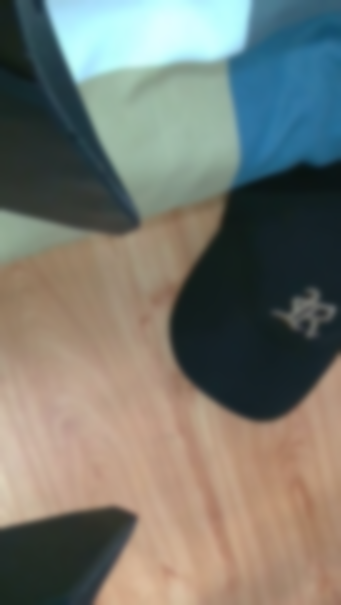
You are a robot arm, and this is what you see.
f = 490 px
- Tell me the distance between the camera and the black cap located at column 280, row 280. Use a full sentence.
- The black cap located at column 280, row 280 lies at roughly 0.395 m from the camera.
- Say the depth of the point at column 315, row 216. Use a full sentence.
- The point at column 315, row 216 appears at a camera distance of 0.383 m.
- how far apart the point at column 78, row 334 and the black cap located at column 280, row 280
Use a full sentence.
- Measured in 3D, the distance from the point at column 78, row 334 to the black cap located at column 280, row 280 is 0.178 m.
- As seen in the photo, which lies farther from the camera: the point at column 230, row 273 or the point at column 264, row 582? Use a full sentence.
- Of the point at column 230, row 273 and the point at column 264, row 582, the more distant from the viewpoint is the point at column 264, row 582.
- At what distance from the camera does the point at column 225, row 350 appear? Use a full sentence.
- The point at column 225, row 350 lies at roughly 0.436 m from the camera.
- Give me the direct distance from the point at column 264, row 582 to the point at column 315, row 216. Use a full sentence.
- Measured point to point, the point at column 264, row 582 and the point at column 315, row 216 are 0.388 m apart.
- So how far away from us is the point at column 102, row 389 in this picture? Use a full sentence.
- The point at column 102, row 389 appears at a camera distance of 0.445 m.
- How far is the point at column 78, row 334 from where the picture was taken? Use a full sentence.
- Seen from the camera, the point at column 78, row 334 lies at a depth of 0.436 m.
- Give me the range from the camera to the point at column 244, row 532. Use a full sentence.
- In this image, the depth of the point at column 244, row 532 is roughly 0.490 m.
